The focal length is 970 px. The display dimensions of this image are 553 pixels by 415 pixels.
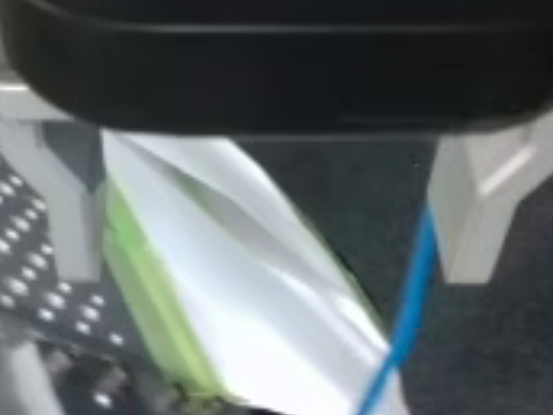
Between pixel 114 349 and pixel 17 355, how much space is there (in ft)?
0.208

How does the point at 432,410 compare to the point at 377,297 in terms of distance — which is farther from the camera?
the point at 377,297

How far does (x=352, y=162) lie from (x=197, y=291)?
444mm

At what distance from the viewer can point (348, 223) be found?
0.899m

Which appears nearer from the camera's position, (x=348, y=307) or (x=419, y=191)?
(x=348, y=307)

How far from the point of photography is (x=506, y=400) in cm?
66.8

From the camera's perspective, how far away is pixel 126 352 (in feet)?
1.204

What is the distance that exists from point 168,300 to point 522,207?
407 millimetres

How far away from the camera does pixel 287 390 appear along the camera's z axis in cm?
48.5

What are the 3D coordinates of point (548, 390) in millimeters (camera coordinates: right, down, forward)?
(177, 120, 658)

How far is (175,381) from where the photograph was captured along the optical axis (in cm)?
38.2

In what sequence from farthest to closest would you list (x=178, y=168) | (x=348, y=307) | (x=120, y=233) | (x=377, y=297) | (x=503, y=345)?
1. (x=377, y=297)
2. (x=348, y=307)
3. (x=503, y=345)
4. (x=178, y=168)
5. (x=120, y=233)

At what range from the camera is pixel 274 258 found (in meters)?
0.719

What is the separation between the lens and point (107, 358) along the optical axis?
0.345 meters

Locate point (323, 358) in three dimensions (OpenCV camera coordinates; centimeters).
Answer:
(2.7, 8.9, 58.1)

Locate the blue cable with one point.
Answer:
(377,394)

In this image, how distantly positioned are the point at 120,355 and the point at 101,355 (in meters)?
0.018

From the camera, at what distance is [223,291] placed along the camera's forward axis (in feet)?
1.705
